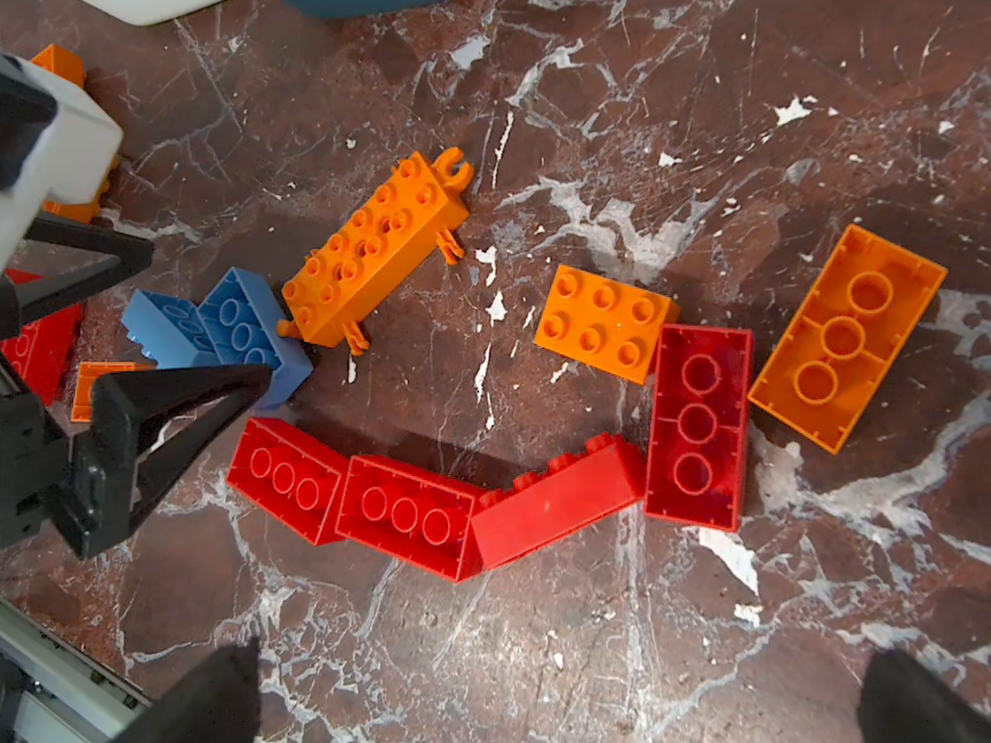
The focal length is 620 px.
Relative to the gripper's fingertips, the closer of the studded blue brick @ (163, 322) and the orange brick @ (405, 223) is the orange brick.
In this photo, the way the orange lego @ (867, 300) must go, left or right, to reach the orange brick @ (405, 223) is left.
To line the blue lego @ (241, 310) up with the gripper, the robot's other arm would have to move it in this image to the right.
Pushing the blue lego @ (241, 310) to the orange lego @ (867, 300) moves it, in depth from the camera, closer
